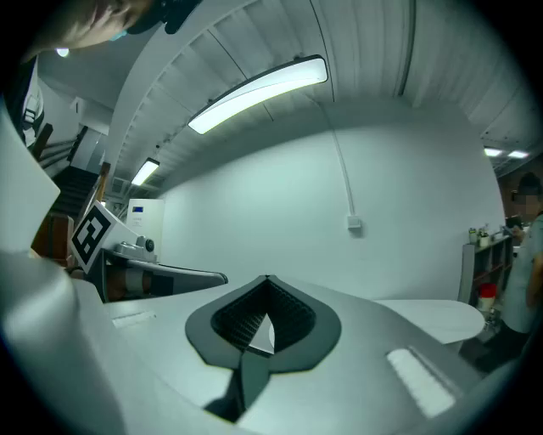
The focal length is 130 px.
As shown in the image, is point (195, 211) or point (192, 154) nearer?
point (195, 211)

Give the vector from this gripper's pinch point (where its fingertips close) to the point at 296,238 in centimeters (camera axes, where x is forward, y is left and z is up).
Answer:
(87.9, -20.6, -12.6)

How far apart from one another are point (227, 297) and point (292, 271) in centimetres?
99.5

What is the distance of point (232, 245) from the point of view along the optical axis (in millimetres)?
1249

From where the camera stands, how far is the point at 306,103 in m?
1.052

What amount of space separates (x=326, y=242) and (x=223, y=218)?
1044 mm

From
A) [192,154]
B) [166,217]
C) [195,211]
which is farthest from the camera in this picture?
[166,217]

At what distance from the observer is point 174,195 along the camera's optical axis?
2.003m

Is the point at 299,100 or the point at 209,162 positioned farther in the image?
the point at 209,162

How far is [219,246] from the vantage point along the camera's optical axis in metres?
1.324

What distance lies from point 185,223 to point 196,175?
28.90 inches

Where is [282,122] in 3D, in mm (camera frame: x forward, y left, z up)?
(1203, -127, 999)

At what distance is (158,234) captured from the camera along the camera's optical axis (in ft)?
6.851

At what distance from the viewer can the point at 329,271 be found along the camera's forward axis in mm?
843

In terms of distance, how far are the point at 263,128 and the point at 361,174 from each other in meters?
1.130

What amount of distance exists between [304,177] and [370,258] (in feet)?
2.623

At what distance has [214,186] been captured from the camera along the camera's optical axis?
1497 millimetres

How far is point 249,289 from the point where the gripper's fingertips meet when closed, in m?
0.025

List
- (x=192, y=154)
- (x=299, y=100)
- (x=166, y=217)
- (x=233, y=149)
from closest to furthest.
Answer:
1. (x=299, y=100)
2. (x=233, y=149)
3. (x=192, y=154)
4. (x=166, y=217)

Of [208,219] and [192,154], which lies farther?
[192,154]

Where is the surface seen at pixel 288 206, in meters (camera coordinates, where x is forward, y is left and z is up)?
(1.050, -0.146, 0.079)

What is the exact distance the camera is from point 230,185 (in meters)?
1.371

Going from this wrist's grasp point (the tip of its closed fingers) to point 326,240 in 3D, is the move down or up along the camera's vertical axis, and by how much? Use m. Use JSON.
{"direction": "down", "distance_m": 0.126}

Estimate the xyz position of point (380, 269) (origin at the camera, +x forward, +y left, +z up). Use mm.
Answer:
(690, -758, -376)

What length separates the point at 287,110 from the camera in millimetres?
1154

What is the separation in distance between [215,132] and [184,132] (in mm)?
427

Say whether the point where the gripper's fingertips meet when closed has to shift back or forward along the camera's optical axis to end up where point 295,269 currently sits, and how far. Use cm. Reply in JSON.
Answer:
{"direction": "forward", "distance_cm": 84.5}
